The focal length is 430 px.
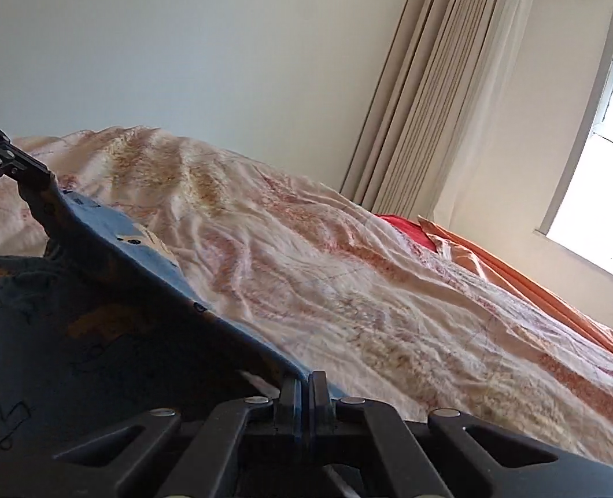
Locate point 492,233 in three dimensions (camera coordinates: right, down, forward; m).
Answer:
(1.173, -0.111, 2.561)

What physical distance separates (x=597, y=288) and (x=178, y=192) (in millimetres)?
2528

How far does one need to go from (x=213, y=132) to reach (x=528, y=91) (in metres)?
1.919

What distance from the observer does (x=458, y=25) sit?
239.9 centimetres

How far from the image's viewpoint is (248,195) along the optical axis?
2.278 ft

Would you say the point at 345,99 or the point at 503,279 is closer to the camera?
the point at 503,279

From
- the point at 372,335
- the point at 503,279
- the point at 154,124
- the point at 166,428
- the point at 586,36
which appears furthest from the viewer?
the point at 586,36

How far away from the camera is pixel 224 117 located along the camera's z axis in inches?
76.30

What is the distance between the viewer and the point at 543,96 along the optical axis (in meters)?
2.291

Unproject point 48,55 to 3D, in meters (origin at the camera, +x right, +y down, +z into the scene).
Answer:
(-0.868, -0.673, 1.174)

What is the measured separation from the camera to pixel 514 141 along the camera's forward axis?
242.7cm

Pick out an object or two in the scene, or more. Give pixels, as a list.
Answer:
- pants (98, 319)

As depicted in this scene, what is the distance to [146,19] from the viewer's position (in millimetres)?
1394

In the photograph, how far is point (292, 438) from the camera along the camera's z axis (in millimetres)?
92

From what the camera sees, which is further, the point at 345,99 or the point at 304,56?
the point at 345,99

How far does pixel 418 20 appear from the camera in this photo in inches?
100.66

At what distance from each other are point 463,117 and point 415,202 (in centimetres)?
62.4

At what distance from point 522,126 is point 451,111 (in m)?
0.461
